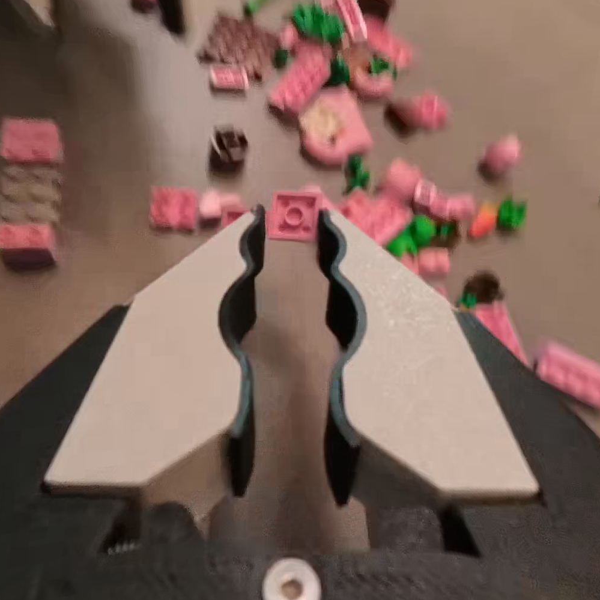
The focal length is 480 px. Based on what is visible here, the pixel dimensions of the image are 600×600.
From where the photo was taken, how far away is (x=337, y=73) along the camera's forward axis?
0.702 ft

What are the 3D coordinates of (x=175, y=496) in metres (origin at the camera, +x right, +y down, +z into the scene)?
(-0.017, 0.026, 0.069)

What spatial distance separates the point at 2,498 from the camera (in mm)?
64

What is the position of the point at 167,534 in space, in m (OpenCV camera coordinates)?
(-0.016, 0.027, 0.060)

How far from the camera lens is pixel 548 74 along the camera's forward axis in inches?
10.65

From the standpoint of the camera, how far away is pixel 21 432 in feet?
0.236

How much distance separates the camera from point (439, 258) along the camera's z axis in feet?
0.664

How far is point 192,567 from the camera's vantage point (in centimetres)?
5.4

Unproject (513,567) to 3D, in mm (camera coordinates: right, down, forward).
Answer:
(24, 30, 59)

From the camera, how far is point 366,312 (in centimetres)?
9.5

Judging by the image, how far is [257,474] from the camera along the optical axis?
16.3cm

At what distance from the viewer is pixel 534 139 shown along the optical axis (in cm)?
24.9
